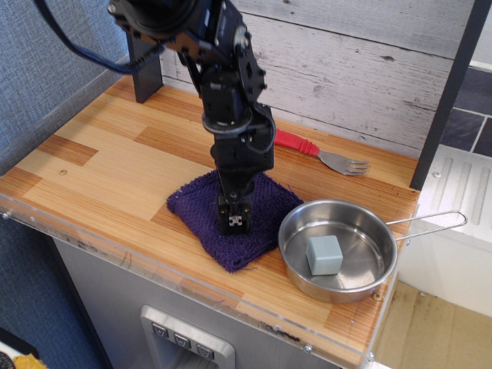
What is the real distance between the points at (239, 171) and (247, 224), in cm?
4.7
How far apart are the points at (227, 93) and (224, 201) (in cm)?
9.1
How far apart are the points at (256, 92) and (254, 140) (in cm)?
3.7
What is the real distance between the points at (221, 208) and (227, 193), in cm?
1.8
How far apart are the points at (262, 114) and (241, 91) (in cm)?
3.1
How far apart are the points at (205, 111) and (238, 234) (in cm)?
11.9
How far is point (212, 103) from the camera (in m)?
0.34
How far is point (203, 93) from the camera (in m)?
0.34
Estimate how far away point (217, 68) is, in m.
0.34
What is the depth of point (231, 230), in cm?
41.0
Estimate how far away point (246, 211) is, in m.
0.38
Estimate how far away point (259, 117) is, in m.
0.36
